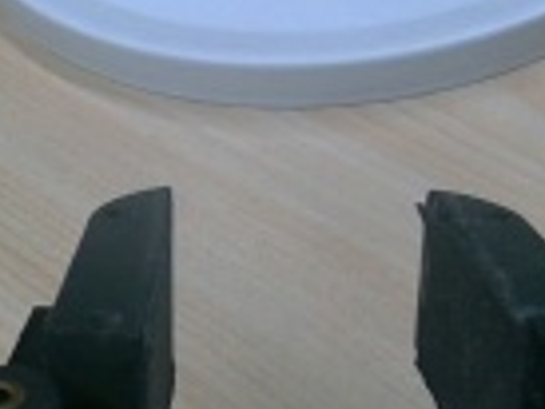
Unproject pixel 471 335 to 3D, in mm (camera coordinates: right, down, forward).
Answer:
(19, 13, 85)

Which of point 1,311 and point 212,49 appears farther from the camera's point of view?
point 212,49

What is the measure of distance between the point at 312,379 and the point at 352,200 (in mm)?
39

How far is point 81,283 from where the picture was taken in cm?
7.9

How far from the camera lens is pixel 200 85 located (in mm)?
189

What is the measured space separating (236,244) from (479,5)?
0.074 meters

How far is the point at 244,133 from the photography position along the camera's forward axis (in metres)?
0.187

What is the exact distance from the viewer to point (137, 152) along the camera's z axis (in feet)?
0.612

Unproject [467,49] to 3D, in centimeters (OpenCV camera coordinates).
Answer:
(4.0, -3.2, 18.2)

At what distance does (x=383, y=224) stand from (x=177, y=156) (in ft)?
0.153

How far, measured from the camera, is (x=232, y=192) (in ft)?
0.583

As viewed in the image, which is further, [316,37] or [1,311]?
[316,37]

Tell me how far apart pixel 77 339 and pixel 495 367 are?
0.122 ft

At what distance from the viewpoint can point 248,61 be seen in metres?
0.183

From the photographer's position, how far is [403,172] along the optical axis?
0.176 meters

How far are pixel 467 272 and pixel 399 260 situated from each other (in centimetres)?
7.9

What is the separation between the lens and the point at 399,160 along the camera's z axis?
0.178 metres

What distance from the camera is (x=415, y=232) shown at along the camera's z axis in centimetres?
16.8

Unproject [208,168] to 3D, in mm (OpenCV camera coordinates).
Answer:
(-14, -8, 182)

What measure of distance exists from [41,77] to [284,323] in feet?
0.295
